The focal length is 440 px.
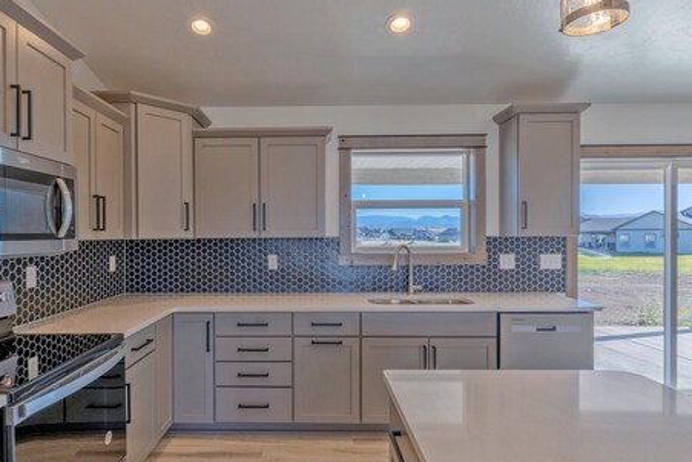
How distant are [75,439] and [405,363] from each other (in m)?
1.97

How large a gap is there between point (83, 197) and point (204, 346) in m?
1.20

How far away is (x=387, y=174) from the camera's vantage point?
364 cm

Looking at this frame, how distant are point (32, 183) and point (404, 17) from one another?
7.19 ft

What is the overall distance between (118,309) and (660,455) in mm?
2715

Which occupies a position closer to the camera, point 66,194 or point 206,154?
point 66,194

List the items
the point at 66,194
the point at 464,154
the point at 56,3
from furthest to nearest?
1. the point at 464,154
2. the point at 56,3
3. the point at 66,194

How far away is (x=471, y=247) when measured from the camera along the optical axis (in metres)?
3.61

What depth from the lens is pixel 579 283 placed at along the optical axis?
3730 mm

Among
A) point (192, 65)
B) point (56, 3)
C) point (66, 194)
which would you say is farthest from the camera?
point (192, 65)

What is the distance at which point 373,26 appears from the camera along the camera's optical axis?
109 inches

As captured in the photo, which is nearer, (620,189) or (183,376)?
(183,376)

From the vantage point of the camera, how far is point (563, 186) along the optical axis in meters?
3.26

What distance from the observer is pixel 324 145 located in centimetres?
331

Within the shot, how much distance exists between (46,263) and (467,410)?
7.82 ft

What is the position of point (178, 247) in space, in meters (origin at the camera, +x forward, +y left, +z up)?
(3.45, 1.35, -0.14)

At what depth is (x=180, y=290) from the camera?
3.46 meters

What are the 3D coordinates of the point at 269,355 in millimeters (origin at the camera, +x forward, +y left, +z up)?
(2910, 522, -834)

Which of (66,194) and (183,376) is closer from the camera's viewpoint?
(66,194)

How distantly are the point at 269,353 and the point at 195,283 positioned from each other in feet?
3.22

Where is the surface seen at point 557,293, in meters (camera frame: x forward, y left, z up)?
(3.57, -1.63, -0.49)

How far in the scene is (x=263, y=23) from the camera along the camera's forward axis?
2.70 meters

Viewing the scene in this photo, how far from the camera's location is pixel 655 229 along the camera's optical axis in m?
3.79
